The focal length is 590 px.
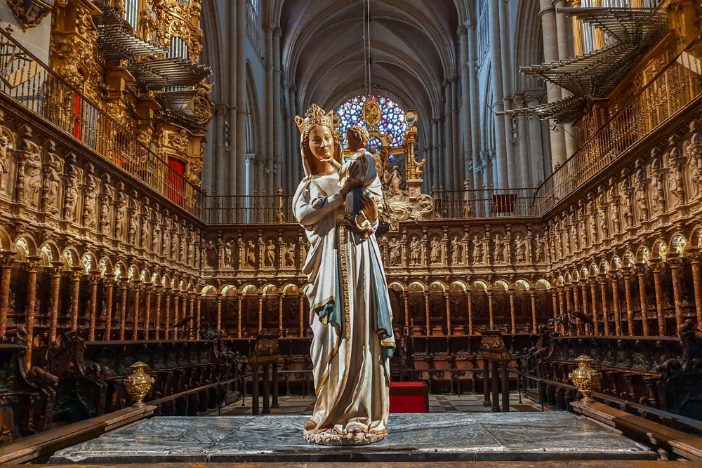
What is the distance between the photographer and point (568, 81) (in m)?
14.6

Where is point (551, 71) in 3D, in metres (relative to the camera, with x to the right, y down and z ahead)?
(4.77, -3.86, 13.95)

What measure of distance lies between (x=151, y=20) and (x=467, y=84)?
20055mm

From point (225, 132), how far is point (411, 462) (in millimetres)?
21165

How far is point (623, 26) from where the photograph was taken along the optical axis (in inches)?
477

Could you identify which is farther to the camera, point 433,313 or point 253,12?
point 253,12

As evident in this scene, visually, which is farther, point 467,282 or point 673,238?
point 467,282

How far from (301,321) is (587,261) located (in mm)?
8023

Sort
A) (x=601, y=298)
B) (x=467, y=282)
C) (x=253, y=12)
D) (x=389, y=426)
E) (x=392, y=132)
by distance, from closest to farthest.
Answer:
(x=389, y=426) < (x=601, y=298) < (x=467, y=282) < (x=253, y=12) < (x=392, y=132)

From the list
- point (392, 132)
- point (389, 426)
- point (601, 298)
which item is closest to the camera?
point (389, 426)

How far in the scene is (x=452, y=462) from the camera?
9.70 ft

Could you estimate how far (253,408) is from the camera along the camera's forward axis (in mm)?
8328

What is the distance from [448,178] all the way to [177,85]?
24071 mm

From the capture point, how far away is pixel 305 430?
359cm

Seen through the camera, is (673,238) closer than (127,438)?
No

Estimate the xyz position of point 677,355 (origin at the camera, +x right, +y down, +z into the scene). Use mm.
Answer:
(4193, 1562, 7535)

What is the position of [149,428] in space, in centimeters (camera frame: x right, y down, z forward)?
(-140, 136, 409)

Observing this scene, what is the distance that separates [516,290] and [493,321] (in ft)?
3.65

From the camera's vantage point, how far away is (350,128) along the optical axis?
14.2 ft

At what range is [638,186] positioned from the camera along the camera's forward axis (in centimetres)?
1066

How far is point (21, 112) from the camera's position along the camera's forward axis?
28.8ft

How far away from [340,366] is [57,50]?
1036cm

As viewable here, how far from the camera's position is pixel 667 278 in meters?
9.84
